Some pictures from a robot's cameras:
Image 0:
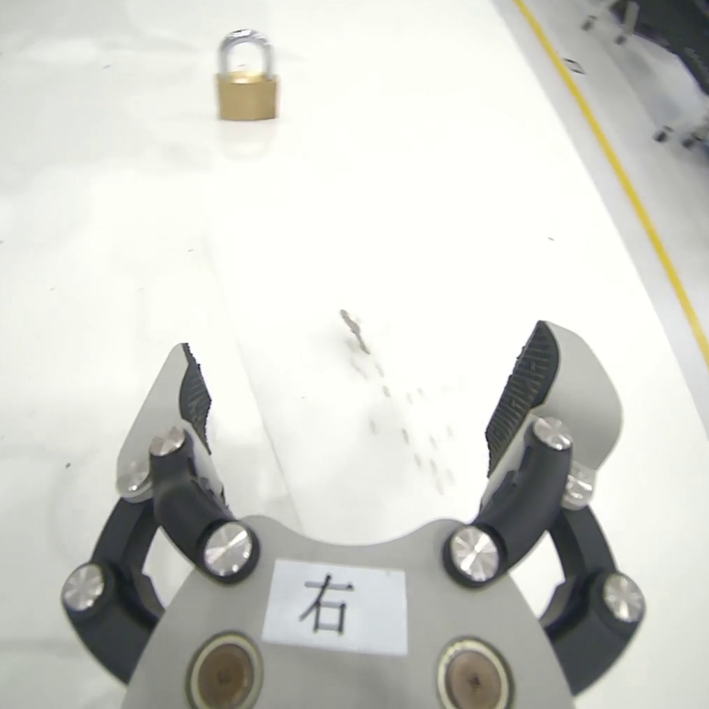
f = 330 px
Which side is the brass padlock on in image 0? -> Left.
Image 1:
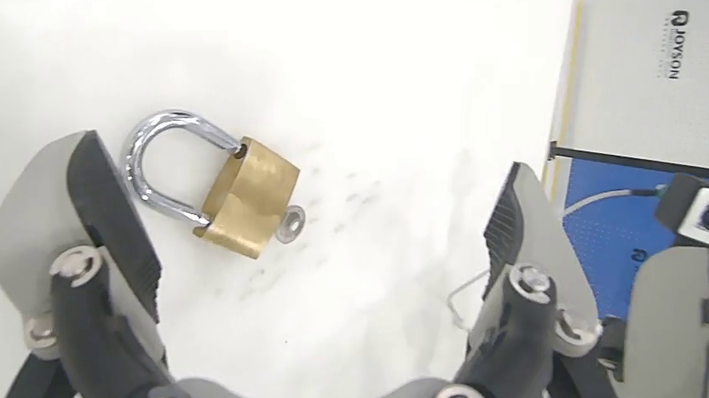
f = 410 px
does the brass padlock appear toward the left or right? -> Left.
